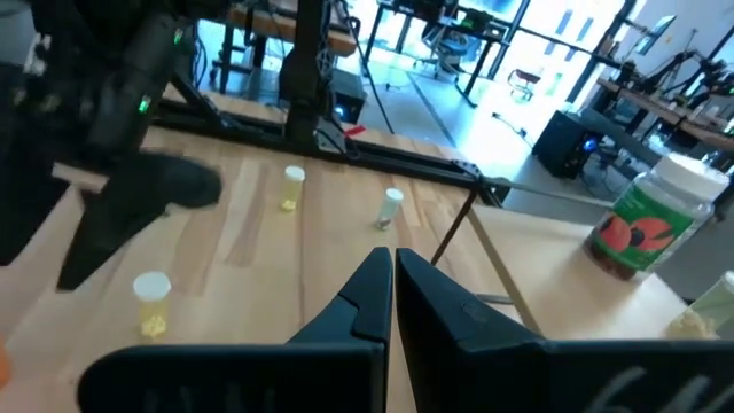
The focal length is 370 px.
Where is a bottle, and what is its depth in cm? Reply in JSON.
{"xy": [663, 207], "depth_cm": 31.6}
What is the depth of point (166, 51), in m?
0.27
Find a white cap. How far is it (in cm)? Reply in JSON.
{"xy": [681, 170], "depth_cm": 30.8}
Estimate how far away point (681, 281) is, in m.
2.40
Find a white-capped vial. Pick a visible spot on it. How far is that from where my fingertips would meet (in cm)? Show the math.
Where the fingertips would meet: at (400, 268), depth ≈ 10.9 cm
White-capped vial: at (393, 195), depth ≈ 52.5 cm
Ahead = object depth - fingertip depth = 52.5 - 10.9 = 41.6 cm
Right of the fingertips ≈ 3.1 cm
Down from the fingertips ≈ -3.1 cm
Distance = √(ahead² + right² + down²) = √(41.6² + 3.1² + (-3.1)²) = 41.8 cm
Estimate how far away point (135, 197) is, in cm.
23.2
